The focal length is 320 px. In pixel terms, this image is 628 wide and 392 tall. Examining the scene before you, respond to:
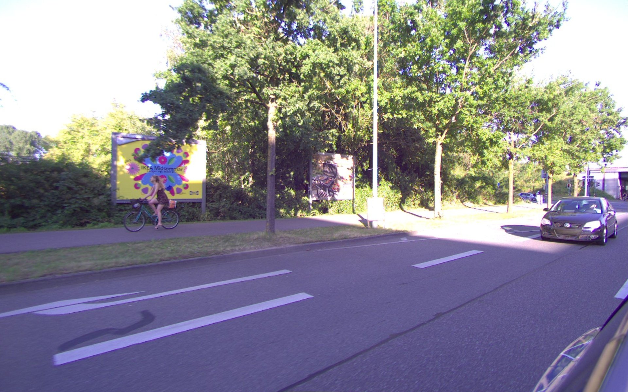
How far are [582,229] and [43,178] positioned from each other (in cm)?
1875

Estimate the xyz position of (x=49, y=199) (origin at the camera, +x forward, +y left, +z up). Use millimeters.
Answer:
(12030, 9657, -260)

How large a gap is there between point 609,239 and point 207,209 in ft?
48.0

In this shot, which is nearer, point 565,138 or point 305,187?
point 305,187

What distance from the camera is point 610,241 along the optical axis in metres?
10.1

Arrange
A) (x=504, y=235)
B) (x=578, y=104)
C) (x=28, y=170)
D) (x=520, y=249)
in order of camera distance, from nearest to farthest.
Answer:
(x=520, y=249) < (x=504, y=235) < (x=28, y=170) < (x=578, y=104)

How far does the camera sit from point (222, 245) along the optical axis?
792cm

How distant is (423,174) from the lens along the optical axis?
29.6 meters

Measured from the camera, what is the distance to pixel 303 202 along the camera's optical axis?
19.4 metres

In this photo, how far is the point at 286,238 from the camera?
904 centimetres

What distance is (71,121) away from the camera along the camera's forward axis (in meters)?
19.6

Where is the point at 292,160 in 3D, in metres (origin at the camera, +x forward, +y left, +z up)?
(22.22, 1.20, 2.09)

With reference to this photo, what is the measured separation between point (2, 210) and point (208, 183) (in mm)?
7416

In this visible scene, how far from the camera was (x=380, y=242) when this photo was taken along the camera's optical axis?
9685 millimetres

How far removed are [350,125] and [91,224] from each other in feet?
46.1

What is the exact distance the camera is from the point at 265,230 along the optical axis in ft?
31.5

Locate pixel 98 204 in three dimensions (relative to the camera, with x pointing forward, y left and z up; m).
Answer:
(12.63, 8.21, -0.44)

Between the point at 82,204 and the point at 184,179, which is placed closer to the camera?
the point at 82,204

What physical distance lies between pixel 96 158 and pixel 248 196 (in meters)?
9.88

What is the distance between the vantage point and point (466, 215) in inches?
754

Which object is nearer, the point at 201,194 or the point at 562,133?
the point at 201,194

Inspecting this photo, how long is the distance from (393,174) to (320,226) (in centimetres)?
1255

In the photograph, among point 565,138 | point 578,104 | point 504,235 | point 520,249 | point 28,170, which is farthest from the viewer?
point 565,138
